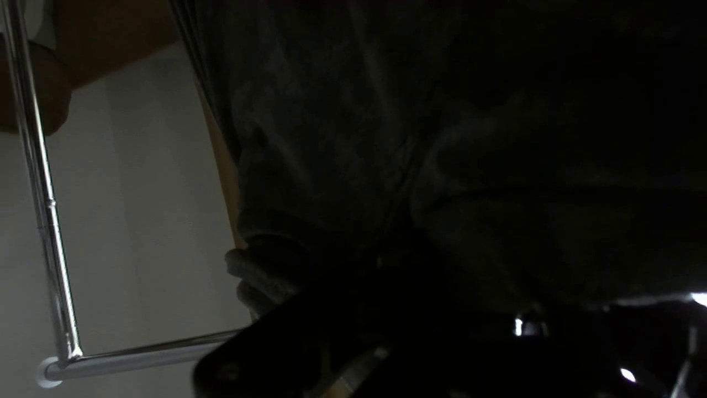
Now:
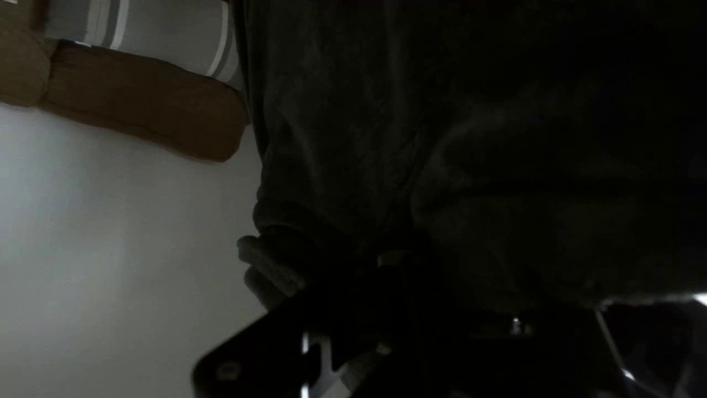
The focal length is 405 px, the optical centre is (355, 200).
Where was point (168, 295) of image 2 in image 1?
[4, 295]
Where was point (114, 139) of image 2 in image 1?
out of view
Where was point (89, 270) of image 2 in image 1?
out of view
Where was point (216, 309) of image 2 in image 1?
[73, 299]
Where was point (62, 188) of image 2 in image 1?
out of view
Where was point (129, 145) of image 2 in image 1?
out of view
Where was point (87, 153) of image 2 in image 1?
out of view
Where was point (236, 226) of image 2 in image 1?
[84, 205]
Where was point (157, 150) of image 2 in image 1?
out of view
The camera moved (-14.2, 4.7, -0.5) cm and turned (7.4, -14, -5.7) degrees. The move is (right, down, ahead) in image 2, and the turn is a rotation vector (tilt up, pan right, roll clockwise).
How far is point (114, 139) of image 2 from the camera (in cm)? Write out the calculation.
In image 1: out of view, so can't triangulate
Estimated depth ≈ 160.5 cm
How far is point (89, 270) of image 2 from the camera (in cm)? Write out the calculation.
In image 1: out of view, so can't triangulate
Estimated depth ≈ 154.7 cm
